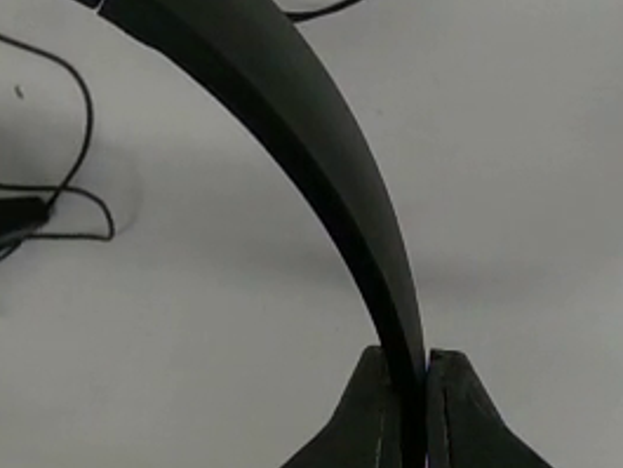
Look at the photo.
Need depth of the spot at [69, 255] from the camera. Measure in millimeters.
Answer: 484
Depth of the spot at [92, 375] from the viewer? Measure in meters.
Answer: 0.506
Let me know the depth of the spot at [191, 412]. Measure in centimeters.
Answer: 48.7
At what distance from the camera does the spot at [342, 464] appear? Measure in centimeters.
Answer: 9.5
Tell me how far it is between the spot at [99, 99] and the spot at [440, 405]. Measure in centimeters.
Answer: 35.8
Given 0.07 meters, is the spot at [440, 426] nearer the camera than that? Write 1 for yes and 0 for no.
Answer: 0
